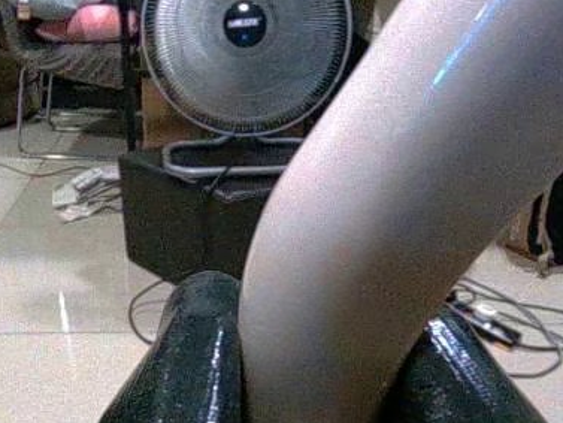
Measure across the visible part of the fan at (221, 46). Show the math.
True size ≈ 42.4 cm
Edges: (144, 50), (350, 41)
Apparent size = sqrt((350 - 144)^2 + (50 - 41)^2) = 206 px
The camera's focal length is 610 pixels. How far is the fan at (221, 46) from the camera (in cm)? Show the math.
Depth = focal length * true size / apparent size = 610 * 42.4 / 206 = 125.6 cm
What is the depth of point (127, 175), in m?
1.413
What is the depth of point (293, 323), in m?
0.065
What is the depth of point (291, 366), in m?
0.066
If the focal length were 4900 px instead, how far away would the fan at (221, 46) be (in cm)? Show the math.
Depth = focal length * true size / apparent size = 4900 * 42.4 / 206 = 1008.5 cm
